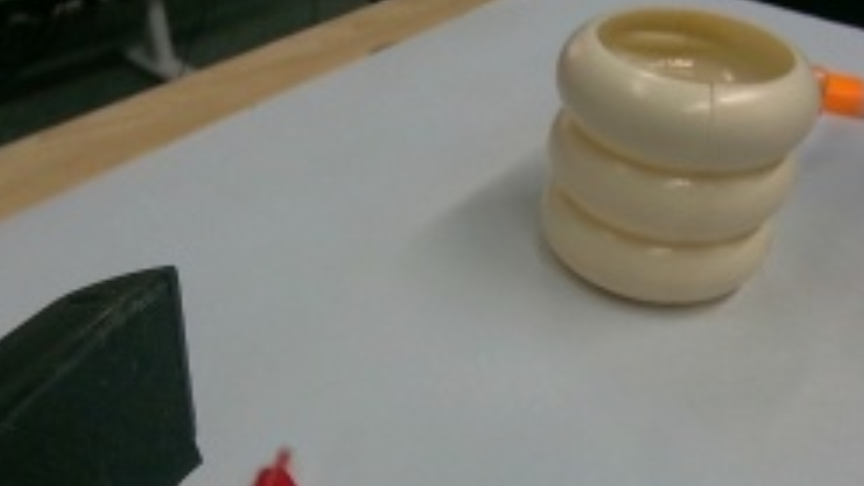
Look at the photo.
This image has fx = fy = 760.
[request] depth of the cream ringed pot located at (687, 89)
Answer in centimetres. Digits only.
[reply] 26.8
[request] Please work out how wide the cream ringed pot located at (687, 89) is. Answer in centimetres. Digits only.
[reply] 9.6
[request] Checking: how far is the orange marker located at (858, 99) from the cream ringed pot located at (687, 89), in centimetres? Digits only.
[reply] 26.8
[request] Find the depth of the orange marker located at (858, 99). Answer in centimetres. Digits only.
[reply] 47.7
